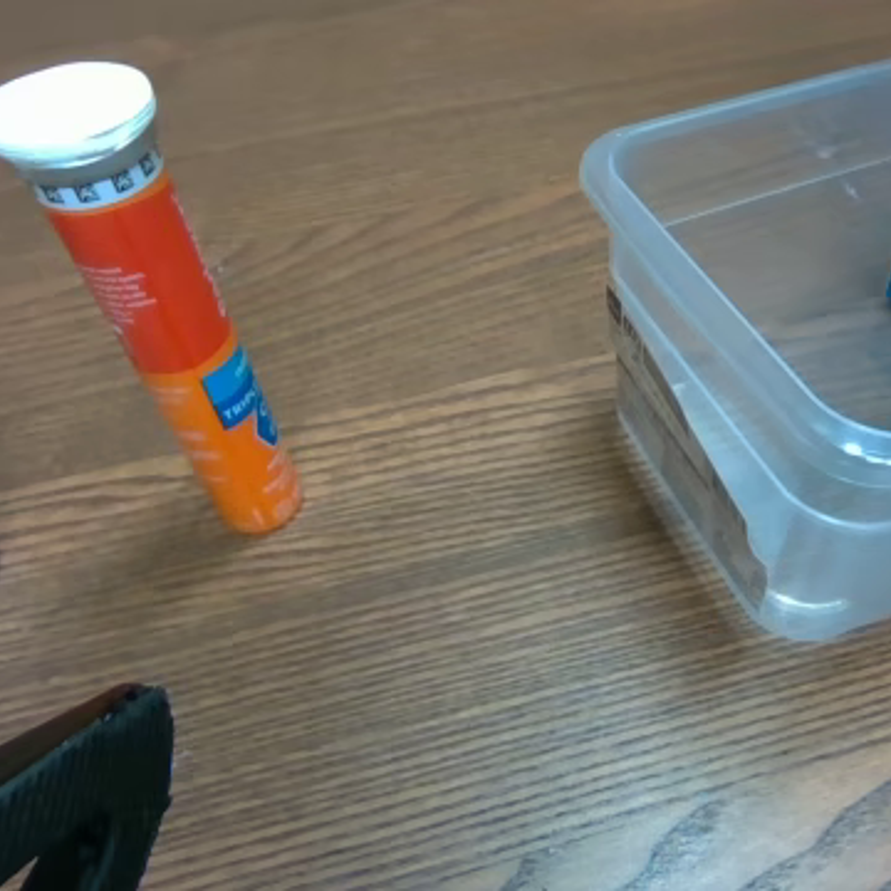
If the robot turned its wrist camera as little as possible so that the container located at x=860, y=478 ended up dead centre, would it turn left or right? right
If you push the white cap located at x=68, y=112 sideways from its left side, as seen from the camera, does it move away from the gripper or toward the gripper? toward the gripper
